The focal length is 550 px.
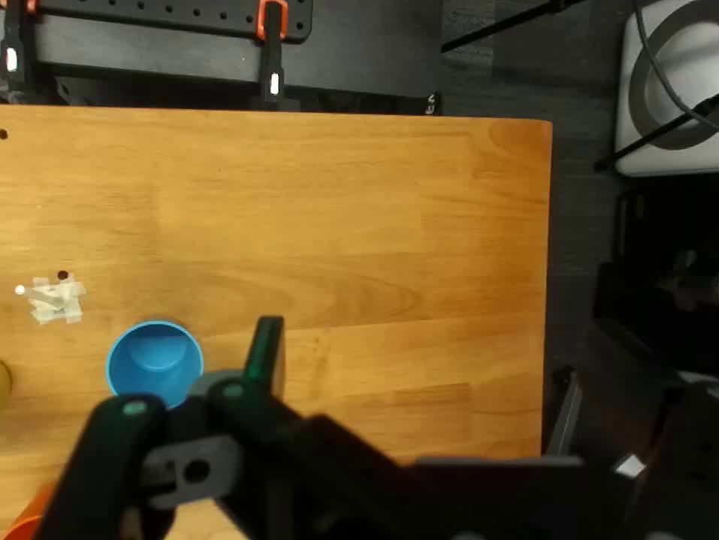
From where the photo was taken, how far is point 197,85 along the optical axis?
55.0 centimetres

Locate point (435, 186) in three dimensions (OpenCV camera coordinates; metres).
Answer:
(0.081, -0.090, 0.598)

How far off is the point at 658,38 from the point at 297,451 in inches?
58.61

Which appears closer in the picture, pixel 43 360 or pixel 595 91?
pixel 43 360

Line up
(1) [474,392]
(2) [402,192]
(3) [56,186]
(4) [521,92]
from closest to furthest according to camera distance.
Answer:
1. (3) [56,186]
2. (2) [402,192]
3. (1) [474,392]
4. (4) [521,92]

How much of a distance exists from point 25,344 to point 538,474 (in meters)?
0.519

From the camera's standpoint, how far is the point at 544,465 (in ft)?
0.322

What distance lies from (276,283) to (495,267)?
0.249 metres

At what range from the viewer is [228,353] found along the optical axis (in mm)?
548

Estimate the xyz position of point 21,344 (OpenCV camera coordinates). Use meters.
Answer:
(-0.310, 0.068, 0.488)

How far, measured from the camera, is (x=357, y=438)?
9.4 centimetres

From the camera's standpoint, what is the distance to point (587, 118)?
149.9 cm

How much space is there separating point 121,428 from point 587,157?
159.1 cm

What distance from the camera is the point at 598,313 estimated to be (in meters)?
1.557

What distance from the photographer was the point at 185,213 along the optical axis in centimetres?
52.1

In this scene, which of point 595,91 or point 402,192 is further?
point 595,91

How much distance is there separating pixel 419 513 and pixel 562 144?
154.8 cm

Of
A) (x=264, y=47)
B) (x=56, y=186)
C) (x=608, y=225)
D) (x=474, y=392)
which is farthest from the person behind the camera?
(x=608, y=225)

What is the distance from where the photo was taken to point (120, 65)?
0.508 m

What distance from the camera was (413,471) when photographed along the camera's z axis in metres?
0.088

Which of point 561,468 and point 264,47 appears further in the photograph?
point 264,47

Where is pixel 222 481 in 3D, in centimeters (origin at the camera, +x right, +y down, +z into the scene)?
(-2.9, 4.4, 11.4)

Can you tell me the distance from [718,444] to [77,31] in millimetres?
567
